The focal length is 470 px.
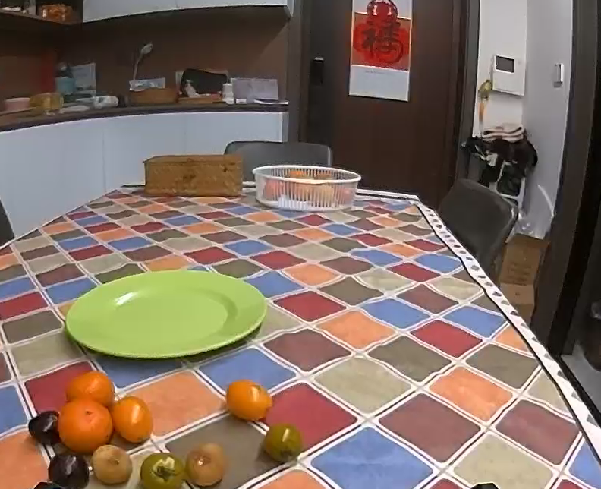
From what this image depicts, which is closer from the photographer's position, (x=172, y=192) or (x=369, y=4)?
(x=172, y=192)

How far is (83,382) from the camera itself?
0.319m

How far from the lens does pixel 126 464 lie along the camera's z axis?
0.260 metres

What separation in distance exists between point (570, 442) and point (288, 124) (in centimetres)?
217.3

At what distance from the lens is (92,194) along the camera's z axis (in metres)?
2.060

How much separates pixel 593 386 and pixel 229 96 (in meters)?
2.209

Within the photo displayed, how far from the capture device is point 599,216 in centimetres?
177.5

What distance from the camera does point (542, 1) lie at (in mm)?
1933

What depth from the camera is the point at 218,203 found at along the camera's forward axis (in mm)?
1114

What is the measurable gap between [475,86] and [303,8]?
98.7cm

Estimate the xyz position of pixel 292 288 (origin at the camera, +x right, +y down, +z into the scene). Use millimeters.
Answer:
(-10, 57, 605)

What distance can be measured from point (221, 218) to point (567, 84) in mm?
1726

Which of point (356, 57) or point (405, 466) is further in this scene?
point (356, 57)

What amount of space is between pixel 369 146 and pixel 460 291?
6.806ft

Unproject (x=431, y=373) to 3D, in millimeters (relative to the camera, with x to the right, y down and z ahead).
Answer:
(127, 119, 426)

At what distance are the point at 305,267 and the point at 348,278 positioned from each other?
0.069 meters

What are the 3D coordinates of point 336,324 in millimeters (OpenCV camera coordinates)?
(40, 88, 512)

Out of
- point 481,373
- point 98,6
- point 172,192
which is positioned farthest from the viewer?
point 98,6

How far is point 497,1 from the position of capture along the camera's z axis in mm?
2169

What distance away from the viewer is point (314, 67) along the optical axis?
2.509 meters

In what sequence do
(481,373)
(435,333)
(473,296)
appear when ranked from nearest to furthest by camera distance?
1. (481,373)
2. (435,333)
3. (473,296)

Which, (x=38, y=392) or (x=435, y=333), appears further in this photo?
(x=435, y=333)

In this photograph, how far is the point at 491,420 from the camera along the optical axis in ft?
1.175
